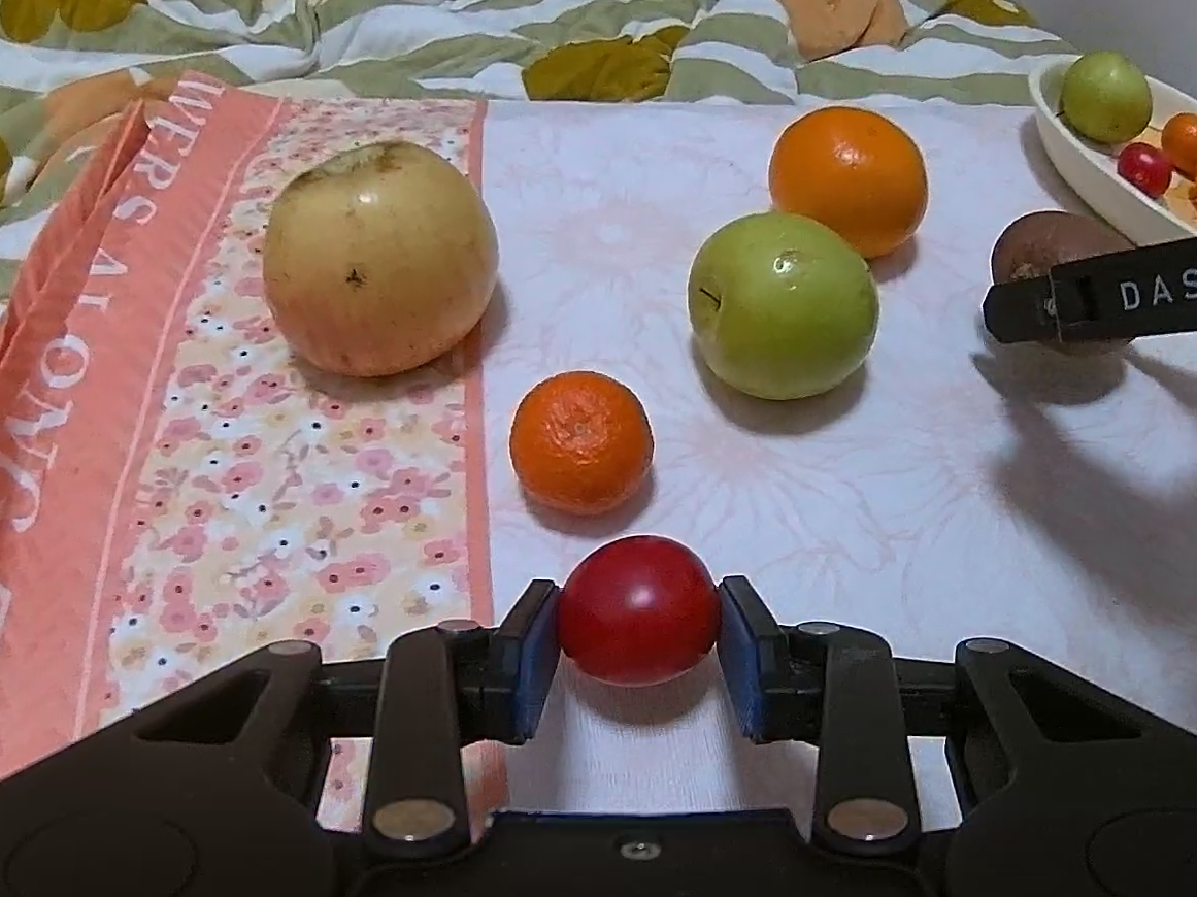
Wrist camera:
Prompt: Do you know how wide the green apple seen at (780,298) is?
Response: 5.3 centimetres

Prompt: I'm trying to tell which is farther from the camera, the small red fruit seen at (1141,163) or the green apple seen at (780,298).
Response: The small red fruit

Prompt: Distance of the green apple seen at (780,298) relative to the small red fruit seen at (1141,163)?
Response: 25.1 centimetres

